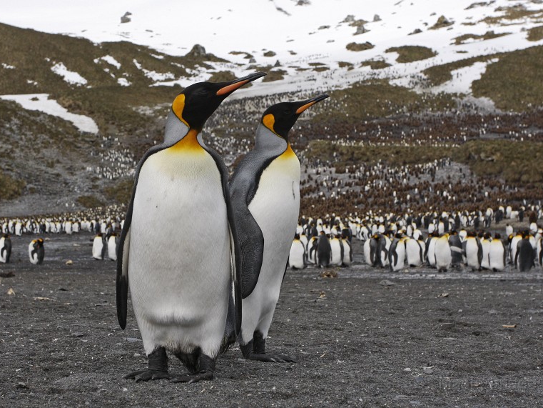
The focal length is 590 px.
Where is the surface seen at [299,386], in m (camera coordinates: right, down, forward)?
(0.15, 0.99, 3.18)

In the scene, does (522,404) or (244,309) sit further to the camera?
(244,309)

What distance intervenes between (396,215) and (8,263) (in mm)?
17818

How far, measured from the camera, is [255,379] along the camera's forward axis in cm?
337

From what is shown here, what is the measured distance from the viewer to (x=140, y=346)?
438cm

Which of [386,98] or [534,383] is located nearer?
[534,383]

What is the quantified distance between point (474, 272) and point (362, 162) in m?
31.9

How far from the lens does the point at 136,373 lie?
3285 millimetres

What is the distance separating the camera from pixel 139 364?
3.75m

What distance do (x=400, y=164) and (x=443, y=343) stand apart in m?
39.8

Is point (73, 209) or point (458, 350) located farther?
point (73, 209)

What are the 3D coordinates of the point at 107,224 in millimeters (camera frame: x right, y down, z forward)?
(-7693, 970, 27512)

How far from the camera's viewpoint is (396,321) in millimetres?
6048

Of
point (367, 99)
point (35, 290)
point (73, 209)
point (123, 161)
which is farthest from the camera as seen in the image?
point (367, 99)

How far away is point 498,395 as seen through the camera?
10.3 ft

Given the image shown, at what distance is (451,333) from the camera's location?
209 inches

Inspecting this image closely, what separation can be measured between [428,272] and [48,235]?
20860 millimetres

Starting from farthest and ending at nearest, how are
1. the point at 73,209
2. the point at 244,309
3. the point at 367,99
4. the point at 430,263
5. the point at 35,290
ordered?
the point at 367,99 > the point at 73,209 > the point at 430,263 > the point at 35,290 > the point at 244,309

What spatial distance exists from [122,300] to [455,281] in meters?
8.84

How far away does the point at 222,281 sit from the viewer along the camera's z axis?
133 inches

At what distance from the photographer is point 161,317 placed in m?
3.29

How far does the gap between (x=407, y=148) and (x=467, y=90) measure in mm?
28511

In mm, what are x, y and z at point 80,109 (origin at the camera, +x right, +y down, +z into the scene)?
(-20372, -10073, 62769)
